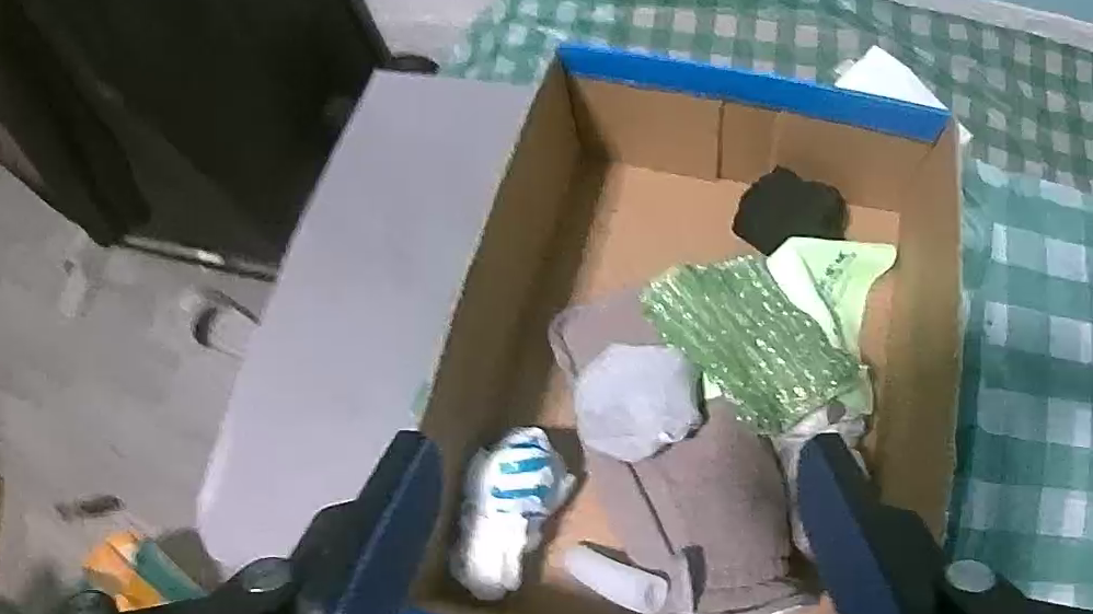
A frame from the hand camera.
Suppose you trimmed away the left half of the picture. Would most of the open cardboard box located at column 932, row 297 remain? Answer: yes
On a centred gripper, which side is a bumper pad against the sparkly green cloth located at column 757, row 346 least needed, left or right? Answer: left
